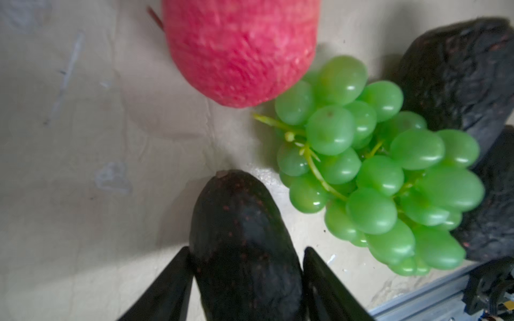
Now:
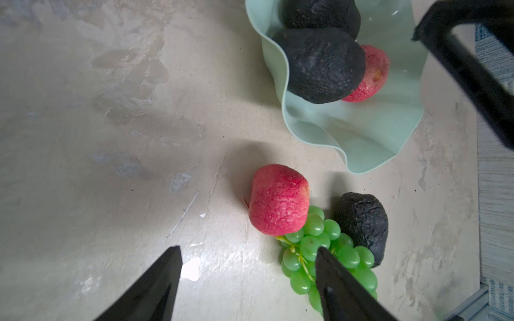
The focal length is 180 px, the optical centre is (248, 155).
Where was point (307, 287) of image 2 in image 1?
[320, 202]
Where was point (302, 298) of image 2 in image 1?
[318, 217]
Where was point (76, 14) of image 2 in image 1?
out of view
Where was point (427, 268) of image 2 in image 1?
out of view
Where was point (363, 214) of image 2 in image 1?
[468, 58]
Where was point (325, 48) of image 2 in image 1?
out of view
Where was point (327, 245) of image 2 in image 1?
[368, 127]
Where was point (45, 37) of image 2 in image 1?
out of view
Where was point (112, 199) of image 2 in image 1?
out of view
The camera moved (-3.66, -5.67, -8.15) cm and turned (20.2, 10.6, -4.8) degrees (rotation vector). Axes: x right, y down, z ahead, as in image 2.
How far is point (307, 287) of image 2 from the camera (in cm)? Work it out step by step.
Same point in image 1: (320, 202)
Lens distortion: small, but non-square pixels can throw off triangulation
Depth ≈ 15.8 cm
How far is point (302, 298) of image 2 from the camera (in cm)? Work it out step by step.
Same point in image 1: (318, 217)
Lens distortion: small, but non-square pixels can throw off triangulation
Depth ≈ 20.1 cm
